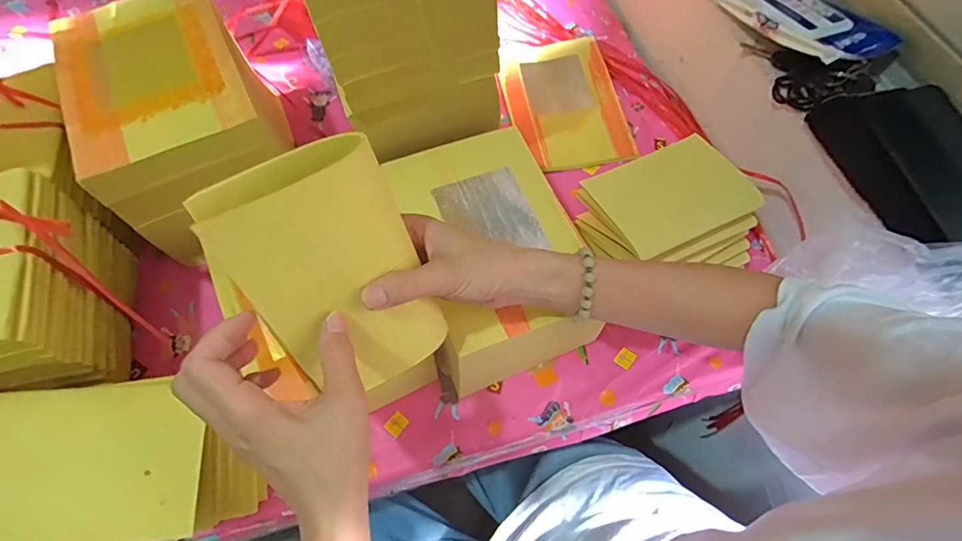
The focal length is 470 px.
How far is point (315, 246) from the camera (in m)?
0.290
